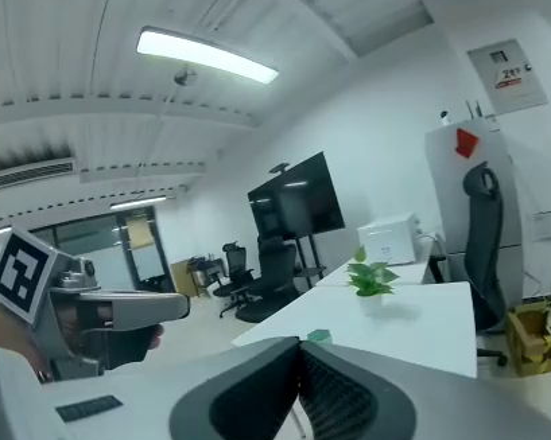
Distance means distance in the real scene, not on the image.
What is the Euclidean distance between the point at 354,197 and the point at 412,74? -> 4.3 ft
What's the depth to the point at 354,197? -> 6.6 ft
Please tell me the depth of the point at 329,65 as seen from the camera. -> 6.5 ft
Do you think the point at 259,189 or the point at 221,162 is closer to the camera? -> the point at 259,189
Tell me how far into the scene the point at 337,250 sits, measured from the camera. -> 7.3 ft
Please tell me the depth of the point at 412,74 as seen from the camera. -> 4.6 ft
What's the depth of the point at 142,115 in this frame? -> 6.1 ft
